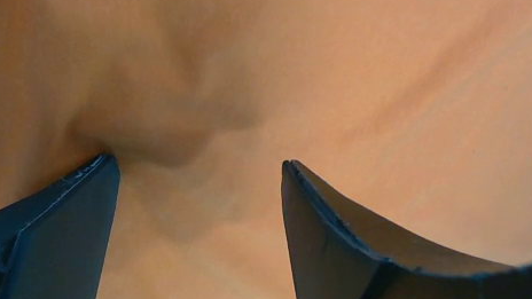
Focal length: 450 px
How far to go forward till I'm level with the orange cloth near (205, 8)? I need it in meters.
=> Still 0.033 m.
